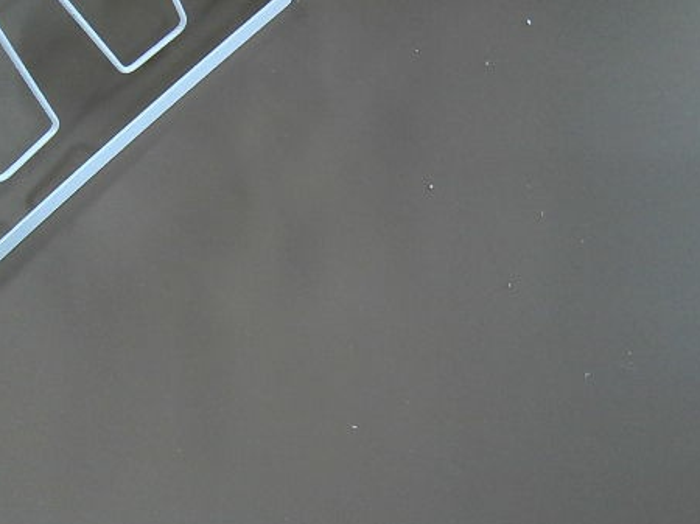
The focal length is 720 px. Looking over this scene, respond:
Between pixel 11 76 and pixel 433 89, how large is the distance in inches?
8.98

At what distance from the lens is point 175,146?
1.269 ft

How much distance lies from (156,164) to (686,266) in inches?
11.24

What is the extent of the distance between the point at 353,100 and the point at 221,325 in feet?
0.46

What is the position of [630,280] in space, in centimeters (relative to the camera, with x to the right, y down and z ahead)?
(14.7, 1.0, 38.3)

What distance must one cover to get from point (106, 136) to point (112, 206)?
0.04 meters

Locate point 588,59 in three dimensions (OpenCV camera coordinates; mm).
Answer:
(132, -112, 407)

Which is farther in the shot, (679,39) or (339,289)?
(679,39)

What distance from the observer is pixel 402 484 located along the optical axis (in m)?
0.36

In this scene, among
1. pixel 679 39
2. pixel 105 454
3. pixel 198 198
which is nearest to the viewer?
pixel 105 454

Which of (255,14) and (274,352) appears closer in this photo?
(274,352)

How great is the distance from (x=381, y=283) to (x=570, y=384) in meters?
0.11

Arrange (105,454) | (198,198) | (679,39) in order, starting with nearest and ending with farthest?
(105,454)
(198,198)
(679,39)

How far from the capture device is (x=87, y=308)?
36.7 cm

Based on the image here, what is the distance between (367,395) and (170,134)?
0.569 ft

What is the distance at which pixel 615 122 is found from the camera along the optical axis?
1.314ft

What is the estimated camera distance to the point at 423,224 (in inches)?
15.12

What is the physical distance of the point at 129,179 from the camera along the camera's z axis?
382 millimetres

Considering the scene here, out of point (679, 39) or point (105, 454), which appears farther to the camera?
point (679, 39)

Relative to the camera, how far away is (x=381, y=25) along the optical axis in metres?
0.41

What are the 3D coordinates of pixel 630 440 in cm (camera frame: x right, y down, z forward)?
(14.2, 9.1, 36.6)

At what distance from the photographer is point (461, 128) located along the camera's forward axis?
0.40 m

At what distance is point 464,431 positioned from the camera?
14.29 inches
